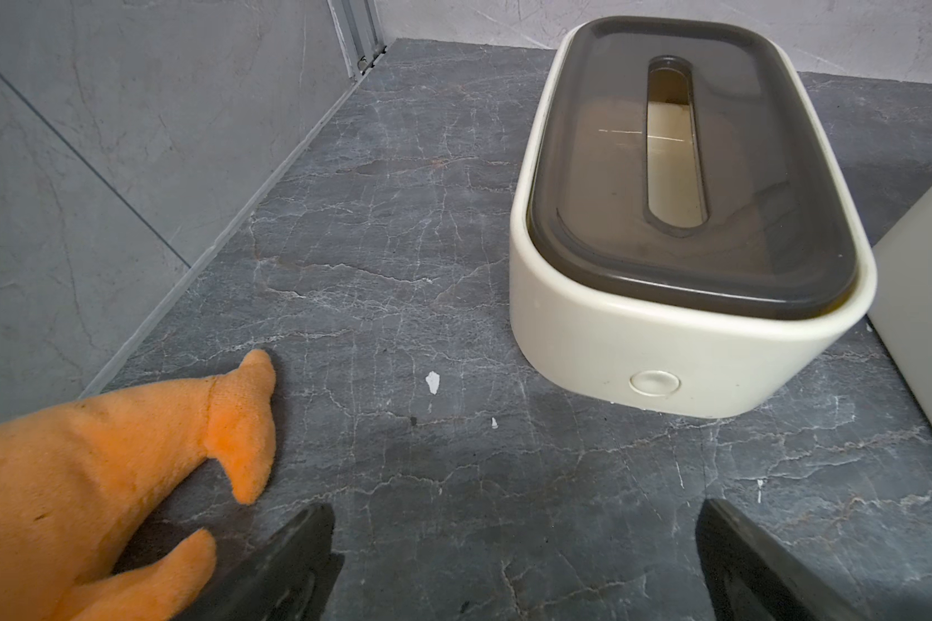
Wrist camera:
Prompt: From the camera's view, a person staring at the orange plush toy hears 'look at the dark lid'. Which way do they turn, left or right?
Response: Right.

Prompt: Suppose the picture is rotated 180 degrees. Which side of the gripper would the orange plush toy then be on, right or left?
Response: Right.

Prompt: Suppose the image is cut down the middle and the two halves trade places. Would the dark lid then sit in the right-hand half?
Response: No.

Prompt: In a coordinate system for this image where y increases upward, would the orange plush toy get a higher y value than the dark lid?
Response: No.

